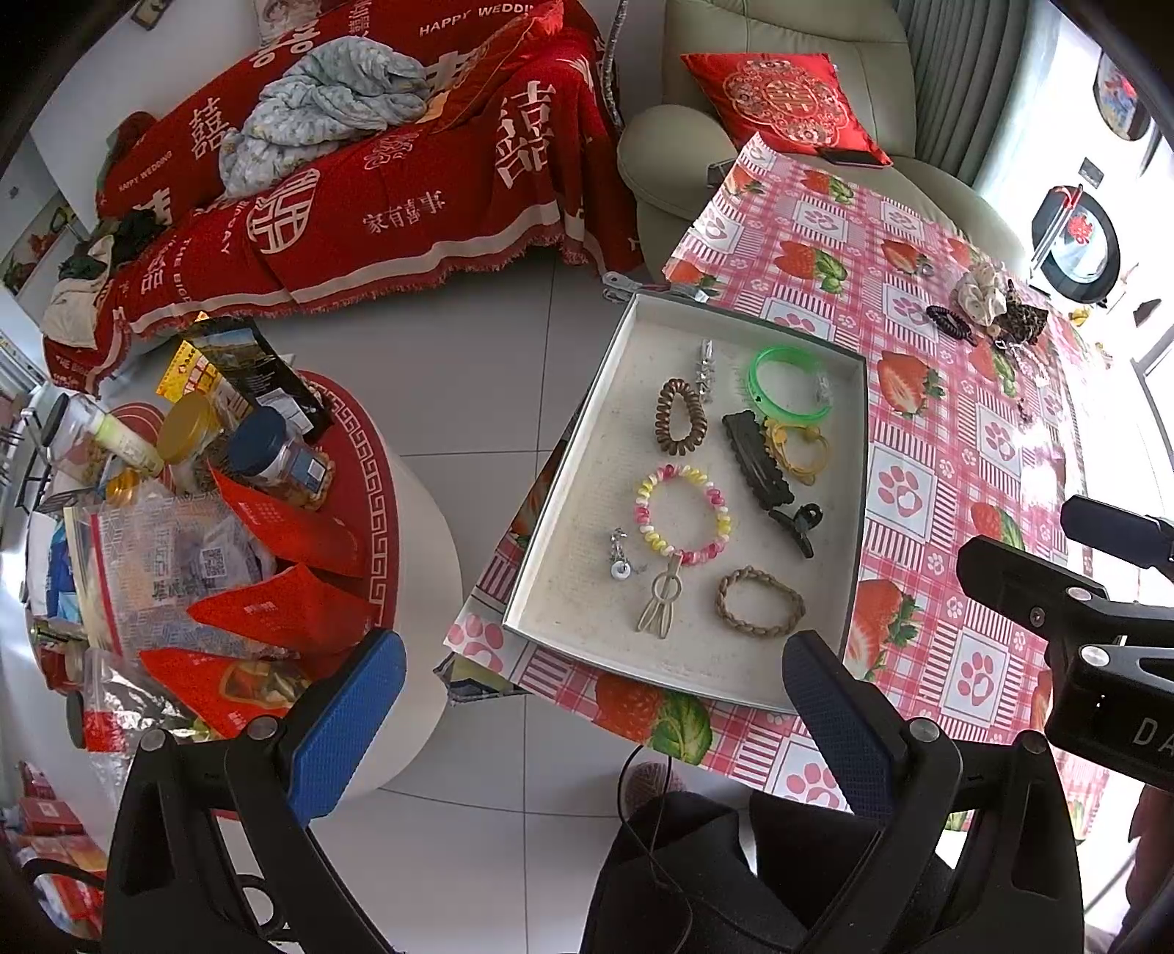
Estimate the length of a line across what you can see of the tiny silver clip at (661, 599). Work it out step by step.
True size ≈ 5.5 cm
Endpoints: (651, 632), (677, 552)
Size in the image = sqrt((677 - 651)^2 + (632 - 552)^2) = 84 px
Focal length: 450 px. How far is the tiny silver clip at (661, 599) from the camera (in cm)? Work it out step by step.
Distance = focal length * true size / size in the image = 450 * 5.5 / 84 = 29.5 cm
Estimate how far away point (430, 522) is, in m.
0.67
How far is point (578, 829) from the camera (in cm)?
68.4
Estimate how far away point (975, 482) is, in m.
0.31
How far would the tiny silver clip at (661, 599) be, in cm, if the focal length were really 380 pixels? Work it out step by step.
Distance = focal length * true size / size in the image = 380 * 5.5 / 84 = 24.9 cm
